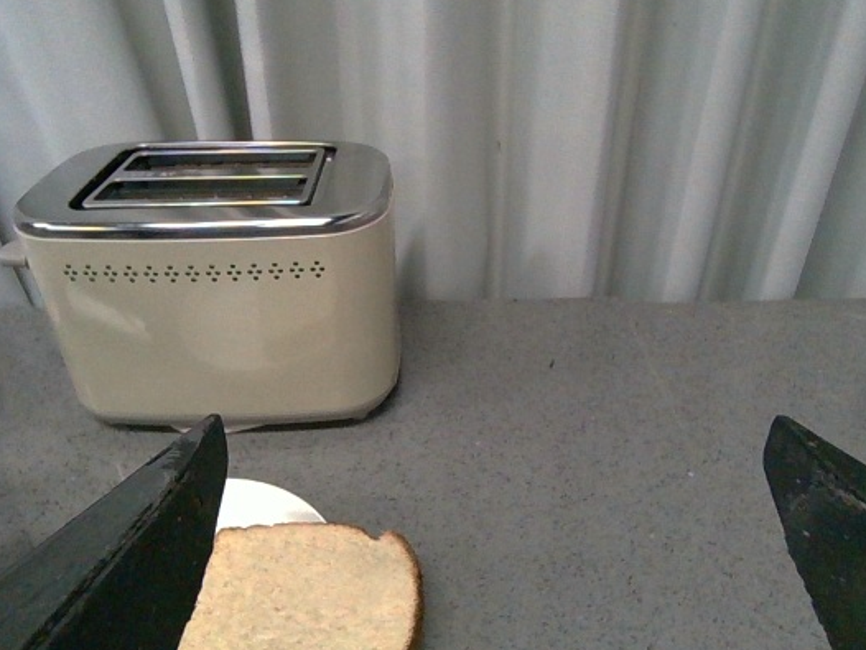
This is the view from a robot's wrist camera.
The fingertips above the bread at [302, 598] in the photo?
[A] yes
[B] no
[A] yes
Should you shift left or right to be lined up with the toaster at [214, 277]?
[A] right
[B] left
[B] left
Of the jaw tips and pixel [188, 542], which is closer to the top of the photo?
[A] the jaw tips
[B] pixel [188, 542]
[A] the jaw tips
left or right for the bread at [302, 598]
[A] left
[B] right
[A] left
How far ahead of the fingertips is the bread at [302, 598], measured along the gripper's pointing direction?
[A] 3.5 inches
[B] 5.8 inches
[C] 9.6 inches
[B] 5.8 inches
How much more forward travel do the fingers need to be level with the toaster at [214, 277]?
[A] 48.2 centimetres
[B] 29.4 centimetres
[B] 29.4 centimetres
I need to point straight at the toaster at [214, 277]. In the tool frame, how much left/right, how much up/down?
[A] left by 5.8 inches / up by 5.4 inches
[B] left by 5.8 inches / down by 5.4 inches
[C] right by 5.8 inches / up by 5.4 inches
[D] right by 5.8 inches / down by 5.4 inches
[B] left by 5.8 inches / down by 5.4 inches
